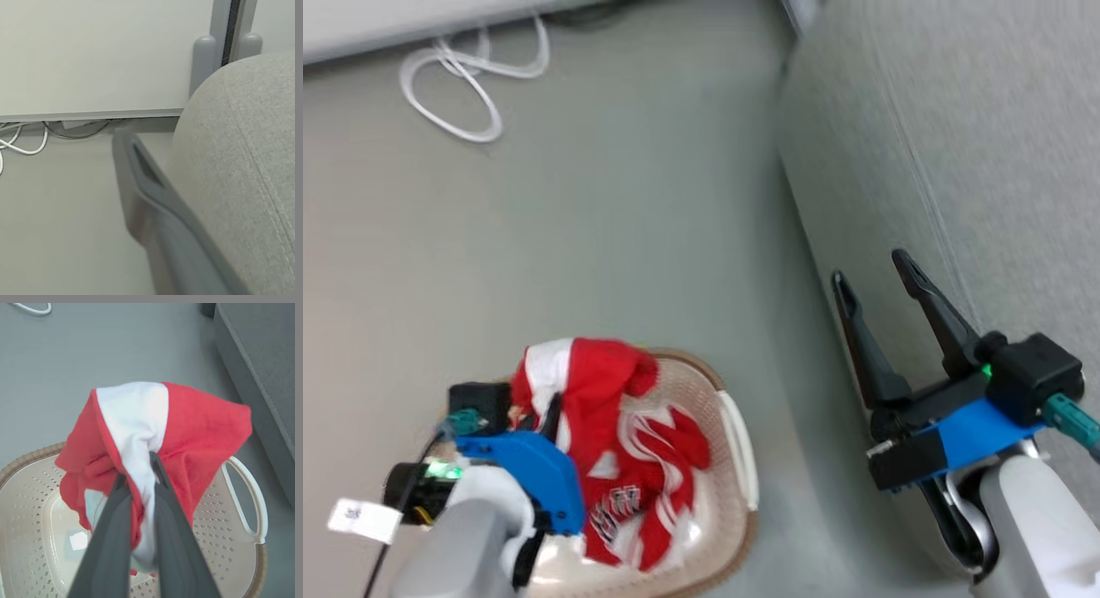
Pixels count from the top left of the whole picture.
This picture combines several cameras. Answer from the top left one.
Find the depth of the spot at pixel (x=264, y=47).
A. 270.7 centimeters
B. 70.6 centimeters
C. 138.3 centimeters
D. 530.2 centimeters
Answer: B.
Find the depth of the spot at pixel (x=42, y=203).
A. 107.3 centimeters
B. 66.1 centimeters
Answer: B.
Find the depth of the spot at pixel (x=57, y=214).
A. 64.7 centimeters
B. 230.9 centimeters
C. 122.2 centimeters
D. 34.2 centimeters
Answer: A.
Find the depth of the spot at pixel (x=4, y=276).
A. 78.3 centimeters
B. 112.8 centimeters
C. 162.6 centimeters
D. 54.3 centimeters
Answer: D.
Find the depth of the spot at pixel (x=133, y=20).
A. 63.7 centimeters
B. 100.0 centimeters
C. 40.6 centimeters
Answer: A.
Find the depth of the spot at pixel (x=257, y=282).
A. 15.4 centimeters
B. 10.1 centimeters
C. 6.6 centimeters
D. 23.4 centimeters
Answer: D.
